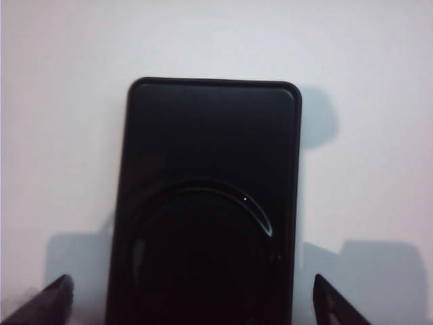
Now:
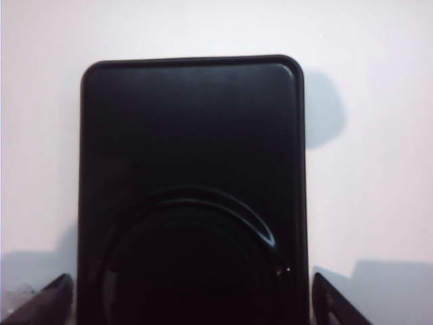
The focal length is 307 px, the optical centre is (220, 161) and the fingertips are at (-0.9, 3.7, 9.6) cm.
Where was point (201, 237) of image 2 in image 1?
[213, 221]
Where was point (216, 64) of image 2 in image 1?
[233, 86]
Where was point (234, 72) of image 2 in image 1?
[247, 92]
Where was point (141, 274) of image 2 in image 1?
[164, 249]
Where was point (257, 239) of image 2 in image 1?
[256, 223]
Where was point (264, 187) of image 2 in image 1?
[265, 182]
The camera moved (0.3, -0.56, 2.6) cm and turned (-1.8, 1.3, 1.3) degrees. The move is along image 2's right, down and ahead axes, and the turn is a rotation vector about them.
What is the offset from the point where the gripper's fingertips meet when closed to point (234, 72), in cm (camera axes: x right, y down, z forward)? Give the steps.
In image 1: (247, 92)
Lens distortion: small
With the camera's turn undone = (247, 92) rotated by (1.8, -1.3, -1.3) degrees = (238, 81)
Parallax in y = 81 - 72 = 9 px, too small to triangulate
Depth ~ 8.7 cm
Right of the camera = (x - centre x) * depth / focal length = (234 - 220) * 8.7 / 307 = 0.4 cm
Down from the camera = (y - centre y) * depth / focal length = (72 - 161) * 8.7 / 307 = -2.5 cm
From the fingertips = (right, down, depth) - fingertips = (0.4, -2.5, 8.7) - (-0.9, 3.7, 9.6) = (1.3, -6.2, -0.9) cm
If I closed now, would that point be between the fingertips? no
